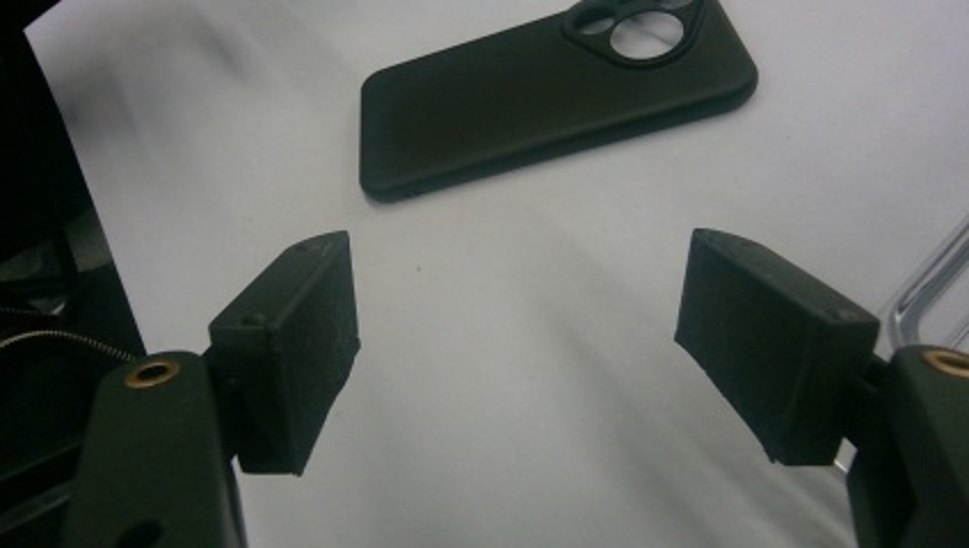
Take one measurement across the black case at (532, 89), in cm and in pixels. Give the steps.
True span ≈ 16.1 cm
Edges: (360, 136), (735, 34)
Apparent span = √((735 - 360)² + (136 - 34)²) = 389 px
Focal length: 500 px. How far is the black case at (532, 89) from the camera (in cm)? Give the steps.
Distance from the camera = focal length · true span / apparent span = 500 · 16.1 / 389 = 20.7 cm
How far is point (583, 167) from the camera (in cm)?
19.6
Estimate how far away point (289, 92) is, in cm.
27.2
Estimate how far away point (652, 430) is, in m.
0.147
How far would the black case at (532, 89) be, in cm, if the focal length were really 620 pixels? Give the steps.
Distance from the camera = focal length · true span / apparent span = 620 · 16.1 / 389 = 25.7 cm
